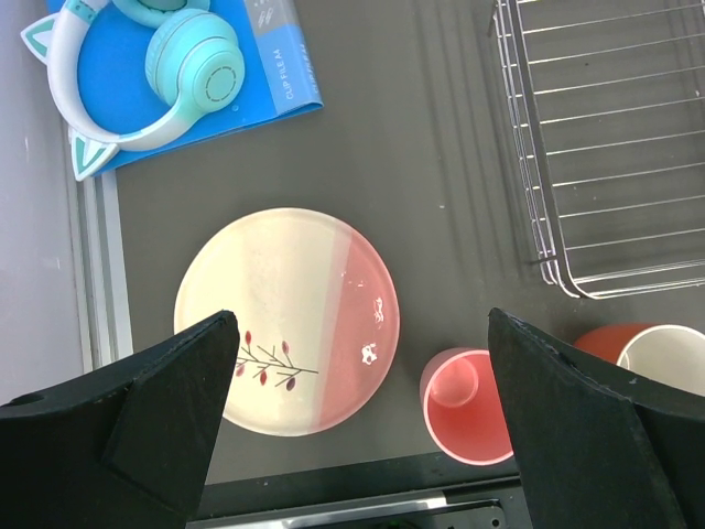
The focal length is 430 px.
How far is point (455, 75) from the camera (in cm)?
42.5
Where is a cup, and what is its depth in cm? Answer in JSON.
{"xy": [464, 416], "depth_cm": 36.8}
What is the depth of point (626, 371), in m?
0.090
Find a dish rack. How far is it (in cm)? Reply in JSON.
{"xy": [603, 76], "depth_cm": 42.0}
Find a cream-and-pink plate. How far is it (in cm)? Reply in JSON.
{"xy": [306, 287], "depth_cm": 40.5}
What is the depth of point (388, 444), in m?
0.397
